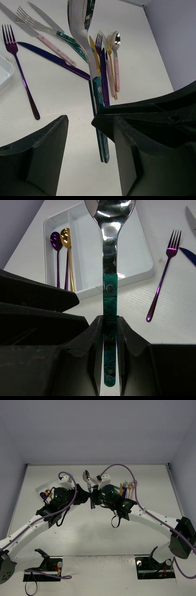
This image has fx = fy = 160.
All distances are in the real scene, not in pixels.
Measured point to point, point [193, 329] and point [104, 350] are 22.9 cm apart.
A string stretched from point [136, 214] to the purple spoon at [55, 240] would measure 23.6 cm.
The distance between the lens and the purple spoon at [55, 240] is 47.0 cm.
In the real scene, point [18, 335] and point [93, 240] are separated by 38.9 cm, point to point.
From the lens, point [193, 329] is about 29.3 cm away.
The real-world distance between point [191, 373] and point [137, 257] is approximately 37.4 cm.
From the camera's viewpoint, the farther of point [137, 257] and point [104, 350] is point [137, 257].
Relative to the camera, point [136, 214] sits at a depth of 41.2 cm.
